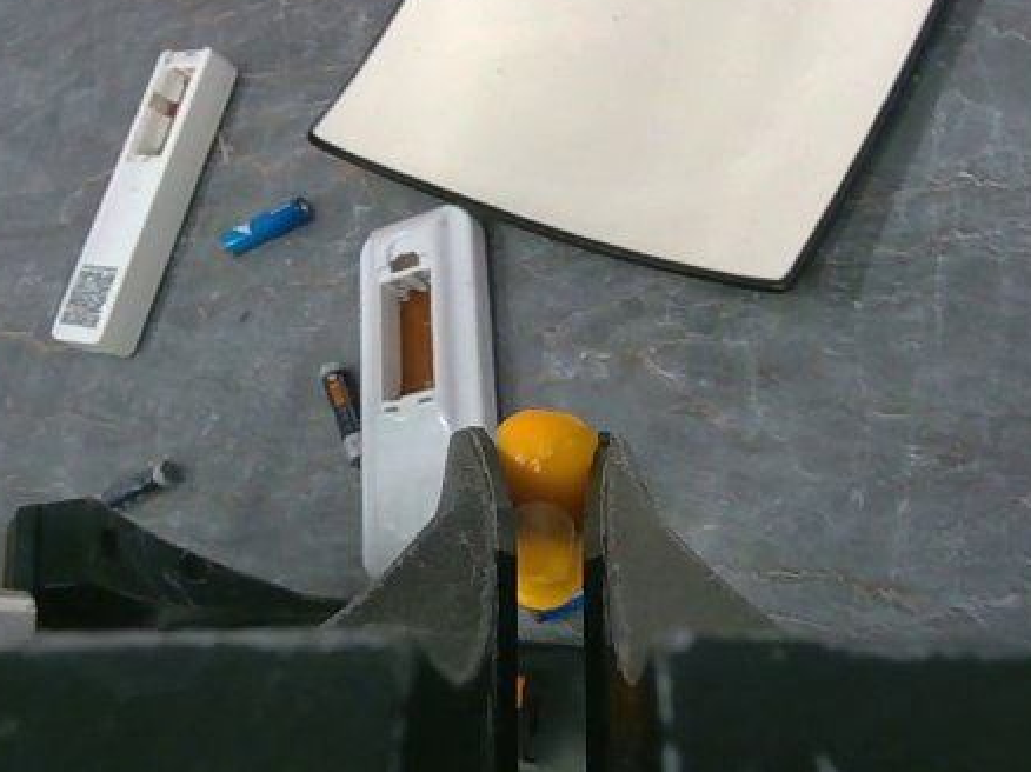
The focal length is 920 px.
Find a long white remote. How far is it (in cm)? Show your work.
Location: (125, 257)
Edge pixels: (90, 349), (200, 49)
Apparent size = √((200 - 90)² + (349 - 49)²) = 320 px
Actual size ≈ 14.9 cm
Depth = focal length · actual size / apparent size = 920 · 14.9 / 320 = 42.8 cm
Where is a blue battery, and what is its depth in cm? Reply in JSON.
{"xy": [297, 213], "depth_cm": 38.1}
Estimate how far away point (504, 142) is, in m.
0.338
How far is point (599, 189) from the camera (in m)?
0.312
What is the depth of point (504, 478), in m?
0.131
